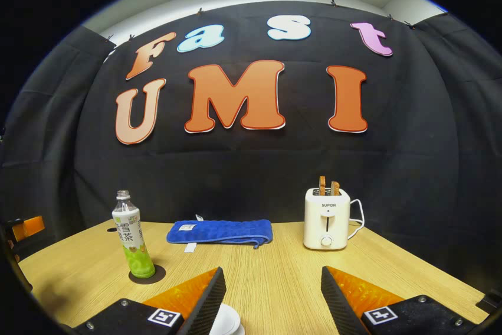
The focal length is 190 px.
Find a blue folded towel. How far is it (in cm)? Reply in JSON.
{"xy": [219, 230], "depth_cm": 67.4}
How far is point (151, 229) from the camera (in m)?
0.724
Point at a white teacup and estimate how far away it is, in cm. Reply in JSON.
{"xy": [226, 327], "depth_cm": 18.3}
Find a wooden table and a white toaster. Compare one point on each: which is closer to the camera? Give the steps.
Wooden table: pixel (281, 301), depth ≈ 32.3 cm
White toaster: pixel (326, 218), depth ≈ 54.4 cm
Compare the depths: 32.3 < 54.4
Closer to the camera: wooden table
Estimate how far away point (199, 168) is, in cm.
79.2
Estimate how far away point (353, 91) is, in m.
0.746
